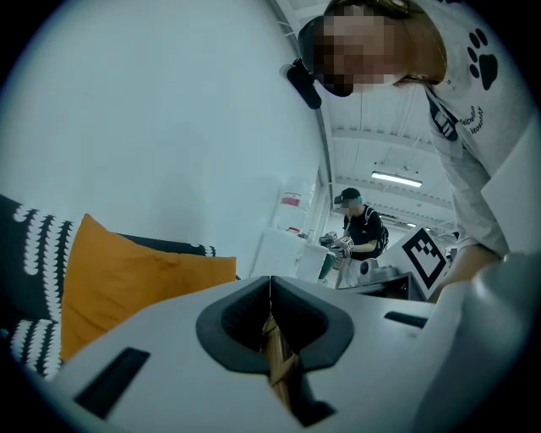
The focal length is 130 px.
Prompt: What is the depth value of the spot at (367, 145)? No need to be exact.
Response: Roughly 1.66 meters.

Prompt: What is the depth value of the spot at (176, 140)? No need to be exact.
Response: Roughly 0.39 meters.

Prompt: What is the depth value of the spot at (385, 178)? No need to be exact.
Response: Roughly 2.02 meters.

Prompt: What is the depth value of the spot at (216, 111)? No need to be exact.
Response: Roughly 0.46 meters.

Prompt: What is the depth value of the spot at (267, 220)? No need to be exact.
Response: Roughly 1.02 meters.

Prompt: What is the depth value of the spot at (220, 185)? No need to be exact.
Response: Roughly 0.61 meters.

